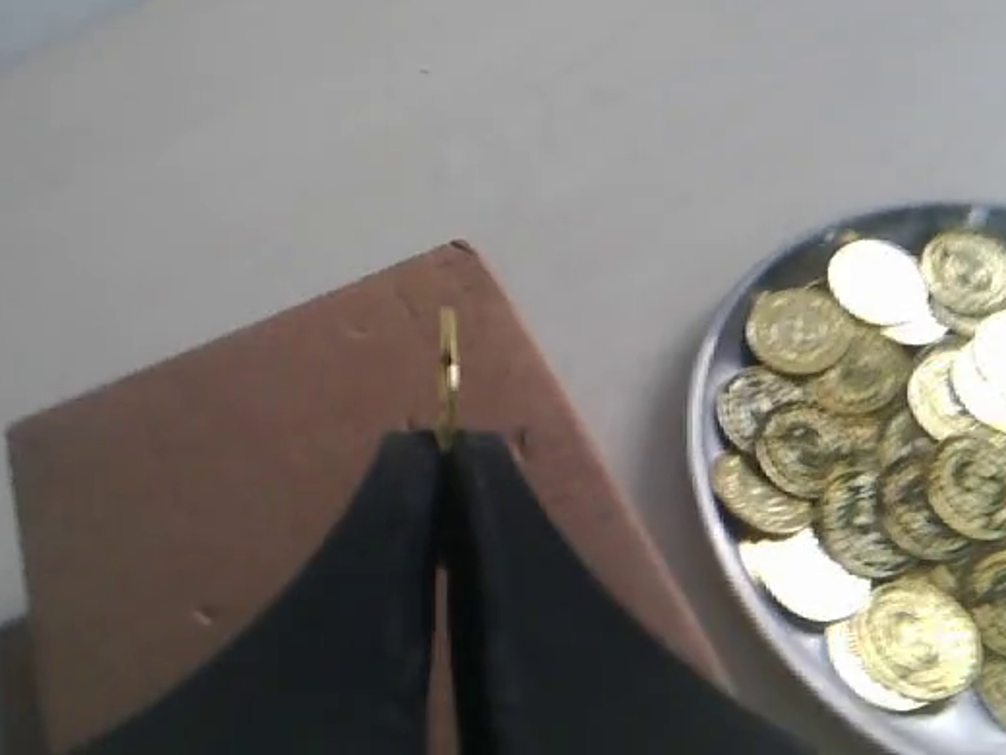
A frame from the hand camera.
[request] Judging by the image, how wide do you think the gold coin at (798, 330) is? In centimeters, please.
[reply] 4 cm
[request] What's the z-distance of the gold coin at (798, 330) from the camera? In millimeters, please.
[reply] 351 mm
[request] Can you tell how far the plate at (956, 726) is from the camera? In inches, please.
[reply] 11 in
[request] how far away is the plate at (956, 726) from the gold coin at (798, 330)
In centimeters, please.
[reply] 13 cm
